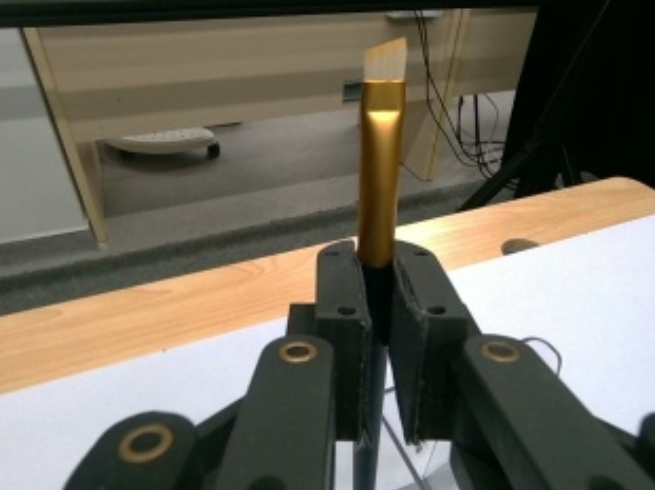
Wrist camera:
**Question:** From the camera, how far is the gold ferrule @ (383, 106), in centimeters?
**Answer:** 8.9 cm.

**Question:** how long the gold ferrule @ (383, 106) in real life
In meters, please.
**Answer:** 0.038 m.

